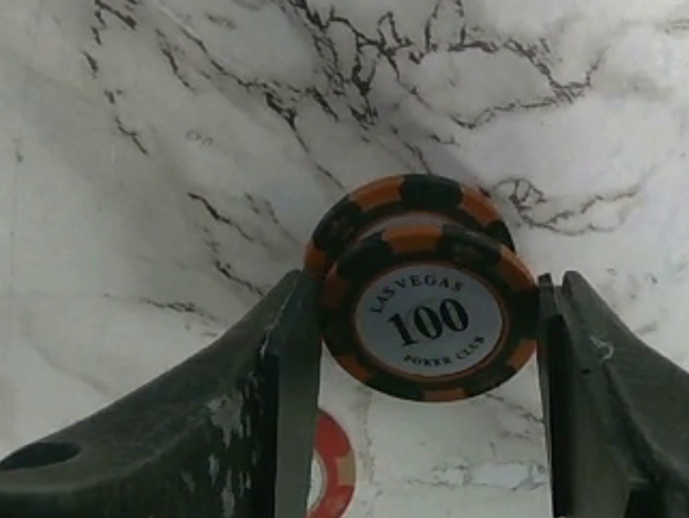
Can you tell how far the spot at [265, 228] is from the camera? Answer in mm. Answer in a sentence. Along the camera's viewing axis, the spot at [265, 228] is 155mm out.
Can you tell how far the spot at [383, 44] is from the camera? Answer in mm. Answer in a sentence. Along the camera's viewing axis, the spot at [383, 44] is 140mm out.
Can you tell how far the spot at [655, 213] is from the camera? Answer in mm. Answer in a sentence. Along the camera's viewing axis, the spot at [655, 213] is 156mm out.
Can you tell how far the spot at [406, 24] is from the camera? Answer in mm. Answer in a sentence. Along the camera's viewing axis, the spot at [406, 24] is 138mm out.
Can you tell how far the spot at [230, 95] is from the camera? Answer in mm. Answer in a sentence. Along the camera's viewing axis, the spot at [230, 95] is 143mm out.
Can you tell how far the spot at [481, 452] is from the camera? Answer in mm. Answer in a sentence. Along the camera's viewing axis, the spot at [481, 452] is 182mm out.
